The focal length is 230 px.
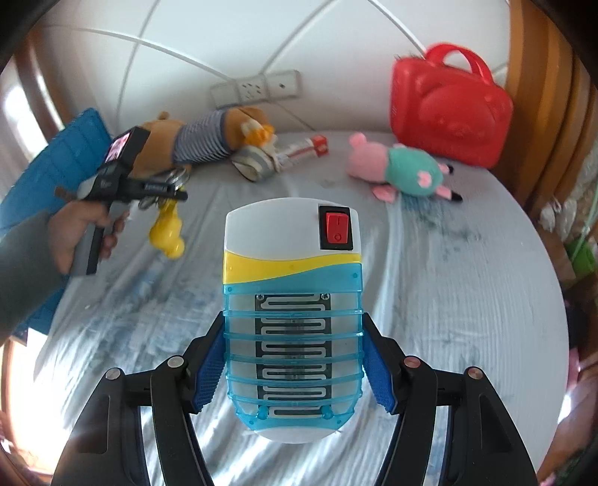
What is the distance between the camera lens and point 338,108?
1.789 ft

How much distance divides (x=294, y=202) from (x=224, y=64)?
637mm

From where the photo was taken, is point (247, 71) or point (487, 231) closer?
point (487, 231)

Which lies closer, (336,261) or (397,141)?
(336,261)

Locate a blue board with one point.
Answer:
[56, 168]

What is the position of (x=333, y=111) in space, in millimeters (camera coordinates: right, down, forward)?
(111, -404, 555)

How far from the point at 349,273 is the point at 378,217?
304mm

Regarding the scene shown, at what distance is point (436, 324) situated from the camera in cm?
26.0

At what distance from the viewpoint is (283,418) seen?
9.5cm

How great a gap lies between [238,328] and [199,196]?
0.448 metres

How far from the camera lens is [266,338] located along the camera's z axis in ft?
0.337

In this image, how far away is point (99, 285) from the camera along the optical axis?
0.376 metres

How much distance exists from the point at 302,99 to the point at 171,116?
17.02 inches

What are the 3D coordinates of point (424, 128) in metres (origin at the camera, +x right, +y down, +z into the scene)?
(0.295, -0.288, 0.402)

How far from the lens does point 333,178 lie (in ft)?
1.464

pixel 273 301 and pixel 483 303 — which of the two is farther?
pixel 483 303

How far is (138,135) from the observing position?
8.92 inches

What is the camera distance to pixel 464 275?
0.951 ft
